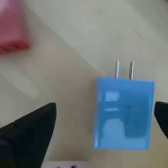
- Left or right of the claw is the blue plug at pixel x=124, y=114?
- Right
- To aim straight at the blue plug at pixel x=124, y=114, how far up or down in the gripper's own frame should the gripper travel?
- Down 0.7 centimetres
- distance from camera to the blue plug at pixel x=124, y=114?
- 11.4 centimetres
